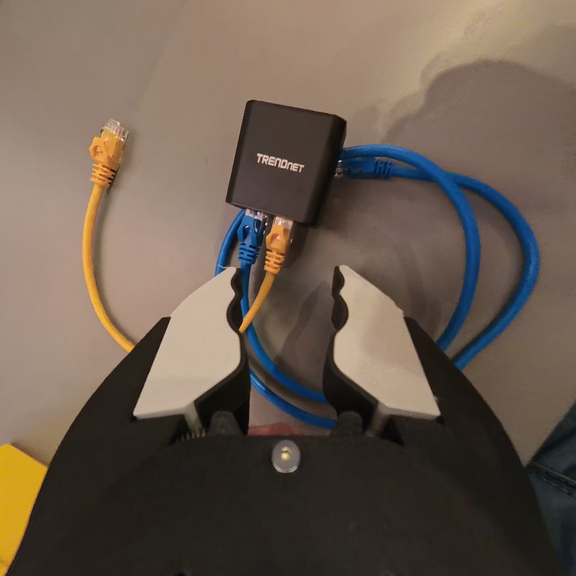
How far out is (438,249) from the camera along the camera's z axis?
0.490 ft

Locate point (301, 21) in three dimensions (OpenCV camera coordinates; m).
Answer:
(0.008, -0.162, 0.147)

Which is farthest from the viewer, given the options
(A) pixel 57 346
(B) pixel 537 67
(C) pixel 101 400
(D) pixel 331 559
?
(A) pixel 57 346

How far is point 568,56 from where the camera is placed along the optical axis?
0.446 feet

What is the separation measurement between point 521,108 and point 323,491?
0.701ft

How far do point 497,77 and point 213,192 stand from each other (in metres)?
0.18

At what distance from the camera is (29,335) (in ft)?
0.58

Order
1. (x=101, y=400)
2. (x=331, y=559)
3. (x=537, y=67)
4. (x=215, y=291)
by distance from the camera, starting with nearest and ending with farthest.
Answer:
(x=331, y=559) → (x=101, y=400) → (x=215, y=291) → (x=537, y=67)

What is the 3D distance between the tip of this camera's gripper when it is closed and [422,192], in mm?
95

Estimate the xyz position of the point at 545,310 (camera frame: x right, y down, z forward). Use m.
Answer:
(0.156, 0.014, 0.146)

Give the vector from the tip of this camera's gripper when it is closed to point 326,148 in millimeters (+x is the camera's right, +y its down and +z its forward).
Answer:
(18, -56, -28)

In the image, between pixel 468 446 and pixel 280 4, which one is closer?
pixel 468 446

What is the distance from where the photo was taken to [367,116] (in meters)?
0.15

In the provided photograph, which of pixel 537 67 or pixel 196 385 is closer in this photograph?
pixel 196 385

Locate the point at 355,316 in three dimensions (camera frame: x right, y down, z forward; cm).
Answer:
(2.5, 1.1, 9.0)

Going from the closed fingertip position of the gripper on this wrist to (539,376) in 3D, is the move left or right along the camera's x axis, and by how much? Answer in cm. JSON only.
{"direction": "right", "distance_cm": 15.5}

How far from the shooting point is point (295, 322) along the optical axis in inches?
6.32

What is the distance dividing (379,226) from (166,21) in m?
0.19

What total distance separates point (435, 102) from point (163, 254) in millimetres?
194

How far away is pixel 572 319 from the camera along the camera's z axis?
0.477 feet

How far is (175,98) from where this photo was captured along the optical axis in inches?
6.15

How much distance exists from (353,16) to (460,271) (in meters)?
0.17

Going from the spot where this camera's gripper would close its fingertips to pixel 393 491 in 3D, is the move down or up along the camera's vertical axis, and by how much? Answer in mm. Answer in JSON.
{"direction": "down", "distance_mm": 47}

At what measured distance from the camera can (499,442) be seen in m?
0.06

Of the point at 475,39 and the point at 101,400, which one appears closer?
the point at 101,400

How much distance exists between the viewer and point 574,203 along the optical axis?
141mm

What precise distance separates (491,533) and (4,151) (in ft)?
0.97
